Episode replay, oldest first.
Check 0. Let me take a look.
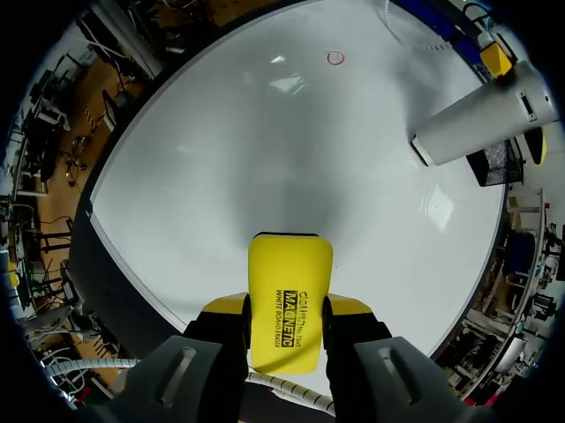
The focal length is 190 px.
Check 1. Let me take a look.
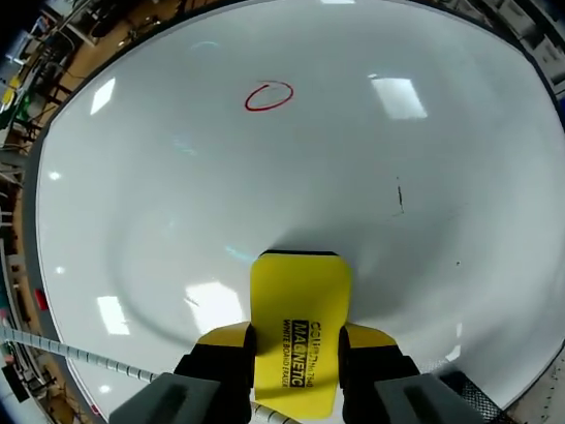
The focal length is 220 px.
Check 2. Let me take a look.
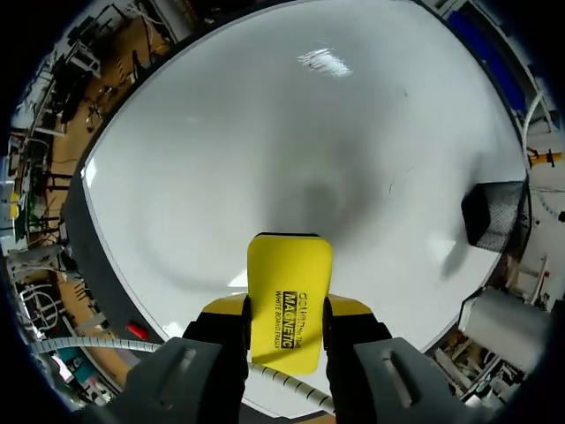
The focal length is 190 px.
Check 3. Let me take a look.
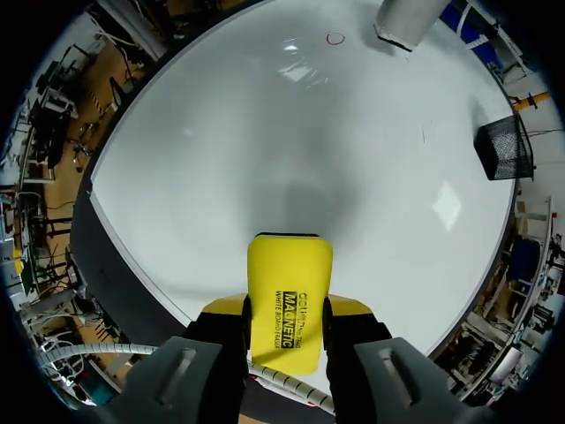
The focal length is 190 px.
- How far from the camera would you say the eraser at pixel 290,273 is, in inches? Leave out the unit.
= 3.8
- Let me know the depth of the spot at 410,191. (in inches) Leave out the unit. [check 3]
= 6.3
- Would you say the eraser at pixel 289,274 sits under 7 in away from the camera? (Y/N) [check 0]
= Y.
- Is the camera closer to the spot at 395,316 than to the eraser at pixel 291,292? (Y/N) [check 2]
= N.
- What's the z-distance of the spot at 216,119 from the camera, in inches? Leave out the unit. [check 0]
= 6.5
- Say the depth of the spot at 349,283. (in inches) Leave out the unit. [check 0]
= 6.7
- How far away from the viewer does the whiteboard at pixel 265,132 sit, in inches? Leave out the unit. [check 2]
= 6.4
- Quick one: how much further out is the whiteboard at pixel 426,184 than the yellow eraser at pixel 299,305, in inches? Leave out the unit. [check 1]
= 1.2
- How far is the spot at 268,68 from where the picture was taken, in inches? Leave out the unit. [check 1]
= 5.4
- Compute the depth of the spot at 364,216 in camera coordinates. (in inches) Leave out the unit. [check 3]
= 6.3
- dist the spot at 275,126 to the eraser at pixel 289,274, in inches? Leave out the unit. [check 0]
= 5.5
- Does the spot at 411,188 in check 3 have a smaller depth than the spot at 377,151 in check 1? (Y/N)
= N.
